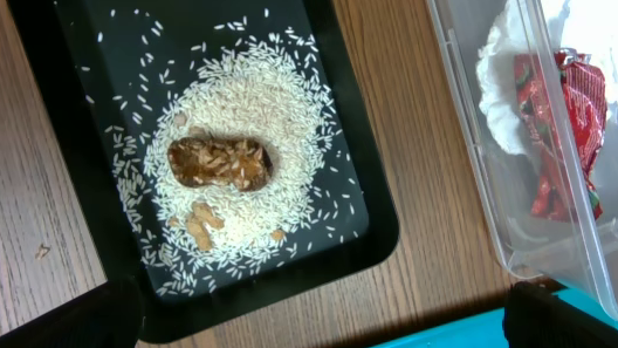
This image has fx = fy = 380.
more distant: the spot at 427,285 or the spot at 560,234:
spot at 427,285
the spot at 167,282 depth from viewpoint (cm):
27.8
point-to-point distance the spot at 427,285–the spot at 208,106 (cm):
22.0
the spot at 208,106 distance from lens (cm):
27.4
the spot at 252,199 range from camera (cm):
28.0
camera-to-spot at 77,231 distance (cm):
27.0
